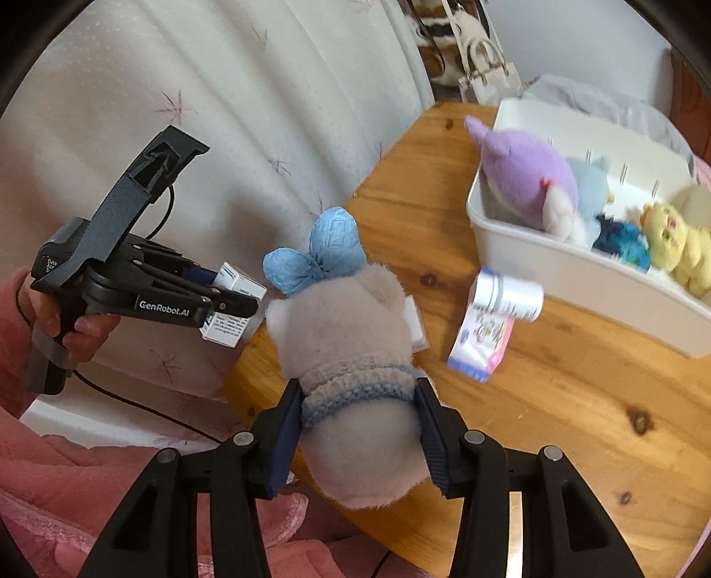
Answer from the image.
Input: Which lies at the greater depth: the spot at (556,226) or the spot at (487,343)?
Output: The spot at (487,343)
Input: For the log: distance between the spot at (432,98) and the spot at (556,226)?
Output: 60.1 cm
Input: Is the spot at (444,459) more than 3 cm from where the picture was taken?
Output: Yep
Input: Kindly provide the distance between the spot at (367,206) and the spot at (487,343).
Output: 23.4 cm
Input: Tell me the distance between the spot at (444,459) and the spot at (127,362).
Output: 40.8 cm
